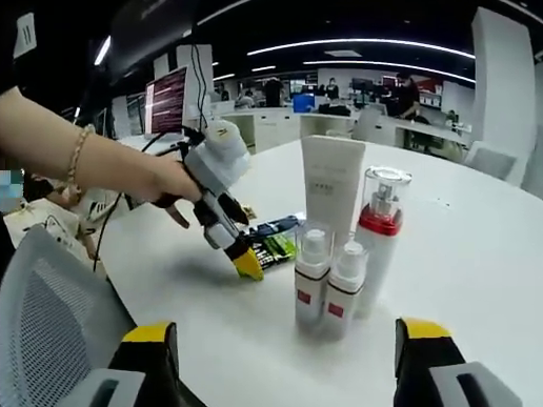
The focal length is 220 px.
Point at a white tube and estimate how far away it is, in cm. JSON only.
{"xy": [333, 161], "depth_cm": 18.9}
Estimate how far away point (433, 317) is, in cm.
22.2
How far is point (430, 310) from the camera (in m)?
0.23
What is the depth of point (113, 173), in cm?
18.4
